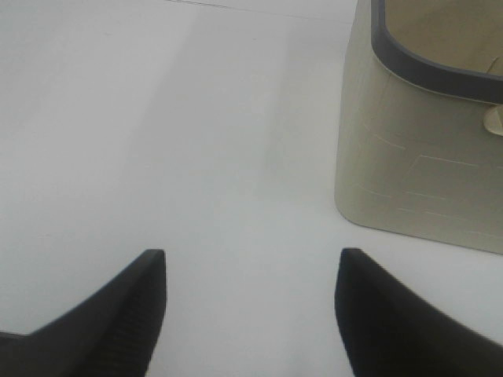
### How much do the fingers need to go left or right to get in line with the beige bin at (420, 153)? Round it. Write numbers in words.
five inches right

### How far must you still advance to be level with the beige bin at (420, 153)? Round it. Write numbers in words.
seven inches

